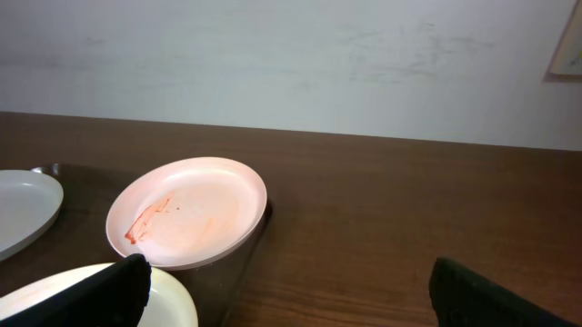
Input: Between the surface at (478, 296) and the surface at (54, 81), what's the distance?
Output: ~0.875 m
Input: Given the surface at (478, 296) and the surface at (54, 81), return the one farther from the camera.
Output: the surface at (54, 81)
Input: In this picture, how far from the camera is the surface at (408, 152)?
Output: ~0.546 m
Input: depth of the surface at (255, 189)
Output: ~0.388 m
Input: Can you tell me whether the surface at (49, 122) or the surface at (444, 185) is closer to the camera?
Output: the surface at (444, 185)
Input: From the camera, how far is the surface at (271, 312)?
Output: ~0.267 m
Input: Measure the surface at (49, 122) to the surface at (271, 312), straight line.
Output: ~0.713 m
